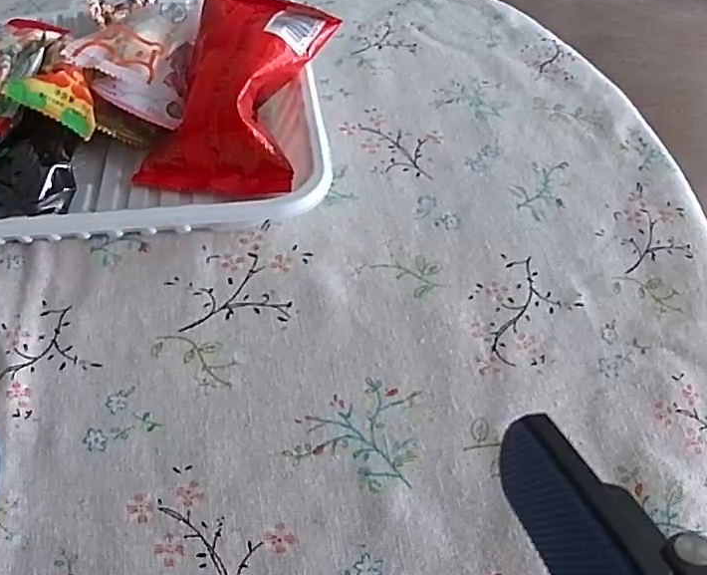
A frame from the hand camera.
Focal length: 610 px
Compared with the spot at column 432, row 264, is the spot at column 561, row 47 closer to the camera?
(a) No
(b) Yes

a

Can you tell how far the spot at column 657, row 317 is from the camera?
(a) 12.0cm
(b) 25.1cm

b

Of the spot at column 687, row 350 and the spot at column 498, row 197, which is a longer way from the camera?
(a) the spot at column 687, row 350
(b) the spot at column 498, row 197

b

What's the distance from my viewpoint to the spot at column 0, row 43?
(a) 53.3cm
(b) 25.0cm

b

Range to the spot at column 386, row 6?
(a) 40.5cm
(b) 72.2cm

a

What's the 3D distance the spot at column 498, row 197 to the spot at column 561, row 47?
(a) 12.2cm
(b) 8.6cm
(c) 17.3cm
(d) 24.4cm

c

